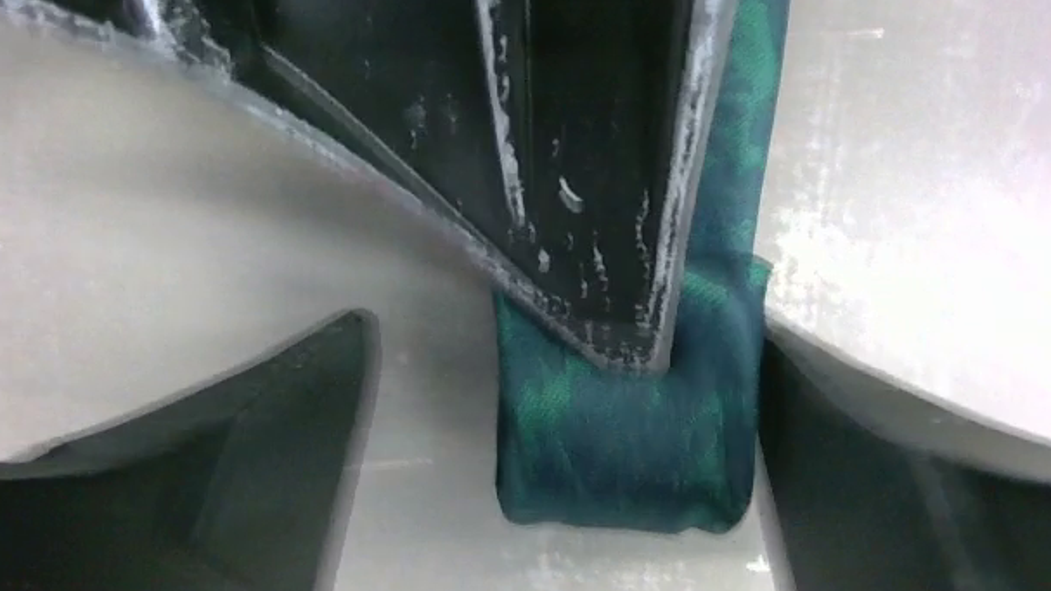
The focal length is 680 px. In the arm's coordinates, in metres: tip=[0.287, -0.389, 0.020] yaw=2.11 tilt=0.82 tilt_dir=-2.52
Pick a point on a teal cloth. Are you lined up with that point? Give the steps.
Teal cloth: at (601, 448)
Where the gripper would land if lowered vertically: (551, 323)
Gap right in the image ≈ 0.011 m
Gap up in the image ≈ -0.015 m
Image right, in the arm's axes = (cos(yaw), sin(yaw)) = (cos(2.11), sin(2.11)) = (-0.513, 0.858)
Image up, in the arm's axes = (-sin(yaw), cos(yaw)) = (-0.858, -0.513)
Move = gap right * image right + gap up * image up = 0.011 * (-0.513, 0.858) + (-0.015) * (-0.858, -0.513) = (0.007, 0.017) m
New position = tip + move = (0.287, -0.389) + (0.007, 0.017) = (0.294, -0.372) m
Length of the move = sqrt(0.007^2 + 0.017^2) = 0.018 m
Lined up (within 0.02 m)? 0.018 < 0.02, so yes
